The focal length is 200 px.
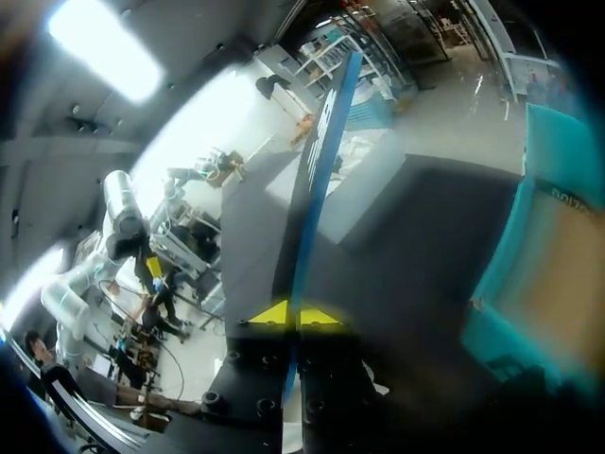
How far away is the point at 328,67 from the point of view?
2.88 m

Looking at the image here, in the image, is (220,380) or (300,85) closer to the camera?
(220,380)

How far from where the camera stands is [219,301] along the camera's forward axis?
1875 millimetres

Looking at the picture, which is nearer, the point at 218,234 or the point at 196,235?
the point at 196,235

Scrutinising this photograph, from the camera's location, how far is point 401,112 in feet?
7.43

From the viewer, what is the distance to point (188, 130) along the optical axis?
3517mm

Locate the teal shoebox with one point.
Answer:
[506,265]

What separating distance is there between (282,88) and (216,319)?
4882 mm

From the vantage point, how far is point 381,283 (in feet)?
0.97

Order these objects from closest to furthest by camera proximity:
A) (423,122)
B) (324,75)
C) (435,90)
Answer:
(423,122) < (435,90) < (324,75)

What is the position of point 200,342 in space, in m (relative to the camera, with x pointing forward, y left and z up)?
(1.984, 1.189, -1.414)

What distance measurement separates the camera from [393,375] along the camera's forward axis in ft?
0.61

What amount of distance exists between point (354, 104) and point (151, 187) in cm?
409.5

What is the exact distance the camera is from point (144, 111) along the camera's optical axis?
2574 mm

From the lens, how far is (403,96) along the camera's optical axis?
7.451 feet

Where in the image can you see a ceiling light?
[99, 43]

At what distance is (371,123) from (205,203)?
3.84 metres

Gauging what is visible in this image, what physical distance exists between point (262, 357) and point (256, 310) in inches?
17.31

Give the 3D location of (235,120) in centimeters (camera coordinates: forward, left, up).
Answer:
(389.9, 137.3, 245.1)
